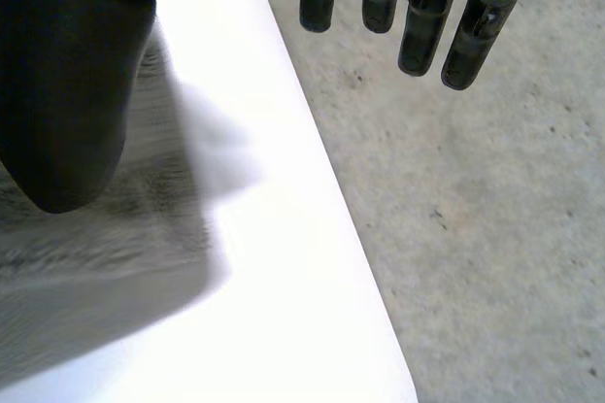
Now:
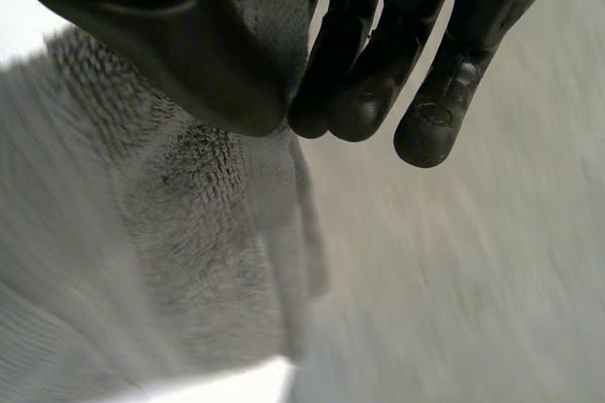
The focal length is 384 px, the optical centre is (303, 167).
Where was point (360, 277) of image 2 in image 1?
[504, 373]
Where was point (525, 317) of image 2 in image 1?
out of view
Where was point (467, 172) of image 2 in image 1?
out of view
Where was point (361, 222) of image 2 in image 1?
[512, 305]
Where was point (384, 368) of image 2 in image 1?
out of view
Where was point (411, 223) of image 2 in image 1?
[582, 316]
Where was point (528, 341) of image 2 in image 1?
out of view
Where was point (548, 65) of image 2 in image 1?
out of view
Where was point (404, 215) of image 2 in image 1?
[573, 303]
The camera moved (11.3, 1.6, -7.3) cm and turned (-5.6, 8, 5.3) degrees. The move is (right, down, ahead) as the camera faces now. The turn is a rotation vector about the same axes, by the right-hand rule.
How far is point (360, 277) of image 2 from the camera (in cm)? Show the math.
Match in image 1: (504, 373)
Lens distortion: small
Corrected for the turn = (504, 373) rotated by (5.6, -8, -5.3) degrees = (448, 301)
Shift in x = 448 − 360 = 88 px
Pixels from centre = 448 − 303 = 145 px
Depth = (focal length × move right − pixels from centre × move ahead) / shift = (384 × 11.3 − 145 × (-7.3)) / 88 = (4339.2 − (-1058.5)) / 88 = 5397.7 / 88 = 61.3 cm
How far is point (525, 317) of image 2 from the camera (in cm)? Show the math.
Match in image 1: out of view, so can't triangulate
Depth by eye ≈ 57.4 cm
